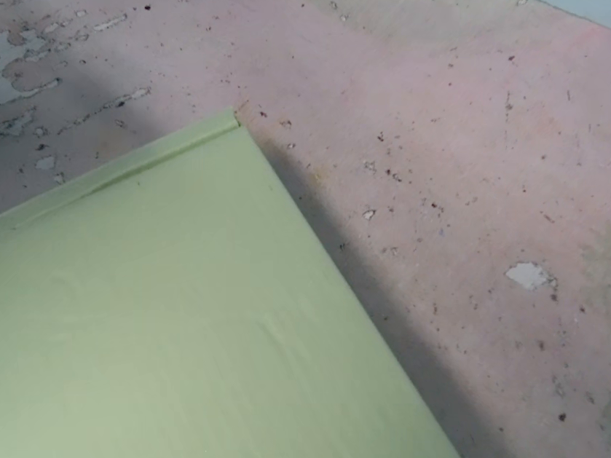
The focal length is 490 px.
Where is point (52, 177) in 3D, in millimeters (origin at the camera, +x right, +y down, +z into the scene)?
(-104, -18, 203)

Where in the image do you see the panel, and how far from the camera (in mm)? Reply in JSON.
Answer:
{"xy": [180, 373], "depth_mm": 117}

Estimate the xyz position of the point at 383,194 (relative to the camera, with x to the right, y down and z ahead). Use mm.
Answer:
(31, -11, 201)

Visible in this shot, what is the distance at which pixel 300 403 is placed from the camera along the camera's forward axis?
115 millimetres

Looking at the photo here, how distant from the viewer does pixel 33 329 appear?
12.3 centimetres

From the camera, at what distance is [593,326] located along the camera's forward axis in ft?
0.575

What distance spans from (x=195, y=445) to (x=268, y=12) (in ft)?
0.662

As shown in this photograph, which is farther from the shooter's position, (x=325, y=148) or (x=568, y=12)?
(x=568, y=12)

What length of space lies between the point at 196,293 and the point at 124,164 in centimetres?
4.8

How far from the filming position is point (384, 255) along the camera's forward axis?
0.615ft

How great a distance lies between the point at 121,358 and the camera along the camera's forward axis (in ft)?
0.391

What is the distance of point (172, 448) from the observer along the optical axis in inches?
4.25

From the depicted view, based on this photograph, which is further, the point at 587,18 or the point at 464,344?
the point at 587,18

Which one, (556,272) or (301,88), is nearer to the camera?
(556,272)

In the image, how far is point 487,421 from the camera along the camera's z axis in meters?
0.158

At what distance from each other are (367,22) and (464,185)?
0.093 metres

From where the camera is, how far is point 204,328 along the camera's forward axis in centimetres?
12.4
